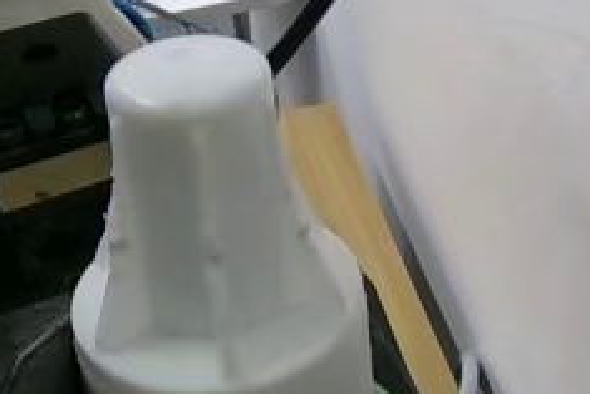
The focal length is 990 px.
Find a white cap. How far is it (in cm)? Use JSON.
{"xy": [222, 317], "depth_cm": 8.7}
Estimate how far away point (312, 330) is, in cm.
8.9
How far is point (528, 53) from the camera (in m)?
0.312
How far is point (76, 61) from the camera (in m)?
0.161
